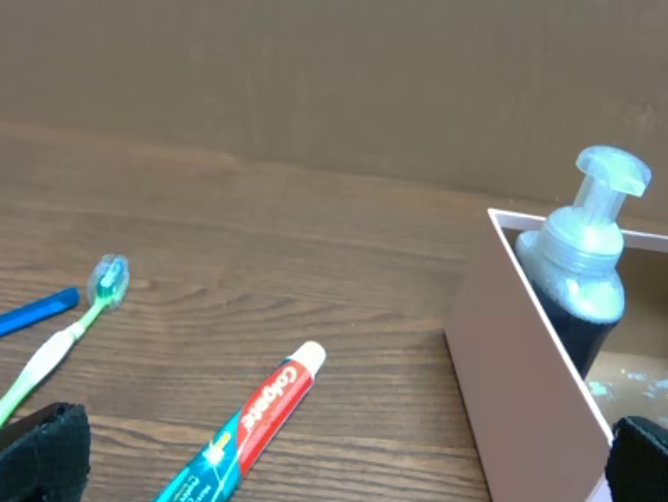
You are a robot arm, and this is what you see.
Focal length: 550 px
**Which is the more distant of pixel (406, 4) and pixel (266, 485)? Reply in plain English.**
Pixel (406, 4).

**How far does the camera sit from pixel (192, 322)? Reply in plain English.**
Approximately 14.3 inches.

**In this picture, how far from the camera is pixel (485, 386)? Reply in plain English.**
Close to 12.1 inches.

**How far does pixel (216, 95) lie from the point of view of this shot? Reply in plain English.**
I'd estimate 22.2 inches.

